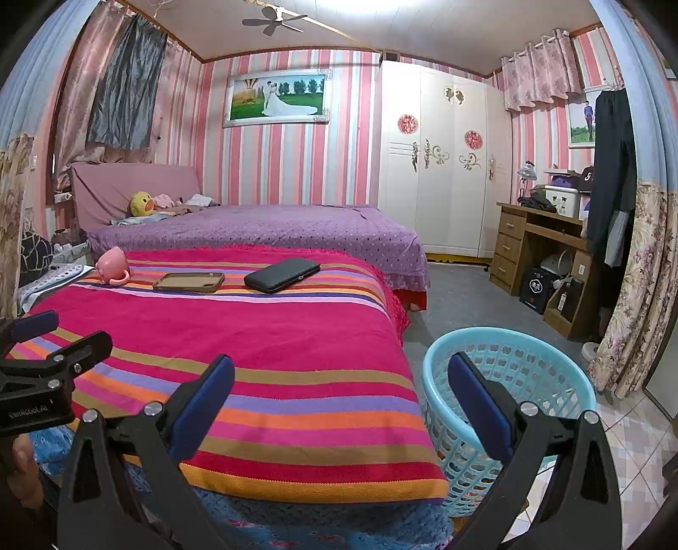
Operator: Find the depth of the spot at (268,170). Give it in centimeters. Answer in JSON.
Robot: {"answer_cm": 292.4}
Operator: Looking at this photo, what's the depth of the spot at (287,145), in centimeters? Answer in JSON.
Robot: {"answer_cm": 283.3}
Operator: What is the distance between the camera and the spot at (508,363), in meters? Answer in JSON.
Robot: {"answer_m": 0.348}
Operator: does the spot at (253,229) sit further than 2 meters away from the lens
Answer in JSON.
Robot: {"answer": false}
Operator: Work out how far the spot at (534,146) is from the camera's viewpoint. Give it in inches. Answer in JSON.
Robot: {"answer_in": 75.7}
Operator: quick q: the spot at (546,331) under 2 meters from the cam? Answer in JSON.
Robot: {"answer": true}
